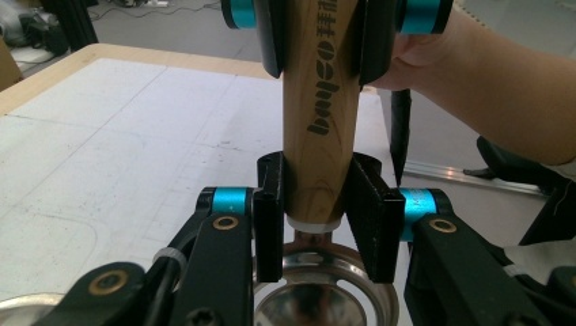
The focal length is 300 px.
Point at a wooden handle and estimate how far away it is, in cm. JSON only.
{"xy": [321, 67], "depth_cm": 8.4}
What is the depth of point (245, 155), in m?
0.358
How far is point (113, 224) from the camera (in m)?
0.271
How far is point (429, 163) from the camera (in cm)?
145.8
